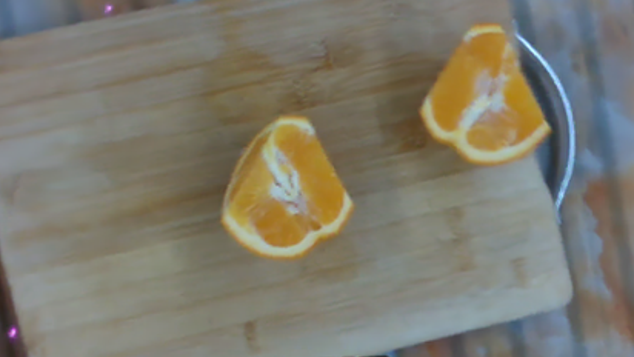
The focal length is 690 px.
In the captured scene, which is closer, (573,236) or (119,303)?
(119,303)

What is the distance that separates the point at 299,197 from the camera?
0.391 meters

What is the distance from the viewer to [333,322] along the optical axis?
43.1cm

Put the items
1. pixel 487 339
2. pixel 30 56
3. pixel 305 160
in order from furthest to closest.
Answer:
pixel 487 339
pixel 30 56
pixel 305 160

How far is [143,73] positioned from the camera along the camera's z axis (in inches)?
16.74

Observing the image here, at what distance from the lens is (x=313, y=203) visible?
0.392 metres

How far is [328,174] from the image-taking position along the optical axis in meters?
0.391

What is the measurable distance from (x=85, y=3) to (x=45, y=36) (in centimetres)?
3.4

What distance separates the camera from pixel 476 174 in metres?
0.432

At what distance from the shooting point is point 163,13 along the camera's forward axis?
0.426 meters

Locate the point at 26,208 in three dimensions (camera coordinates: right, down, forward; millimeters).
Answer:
(-173, 18, 423)

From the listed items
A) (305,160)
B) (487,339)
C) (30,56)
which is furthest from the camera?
(487,339)

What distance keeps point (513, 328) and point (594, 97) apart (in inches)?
6.36

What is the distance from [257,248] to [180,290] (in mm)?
67

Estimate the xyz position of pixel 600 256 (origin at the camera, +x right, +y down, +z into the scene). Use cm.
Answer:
(18.8, 5.2, 45.5)

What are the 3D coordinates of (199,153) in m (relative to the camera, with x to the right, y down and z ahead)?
(-0.072, -0.015, 0.427)

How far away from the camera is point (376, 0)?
1.412 ft

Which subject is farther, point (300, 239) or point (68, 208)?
point (68, 208)

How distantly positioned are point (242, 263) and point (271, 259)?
18 mm

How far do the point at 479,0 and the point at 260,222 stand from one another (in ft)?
0.637

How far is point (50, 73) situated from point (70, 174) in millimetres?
61

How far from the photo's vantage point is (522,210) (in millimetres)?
433
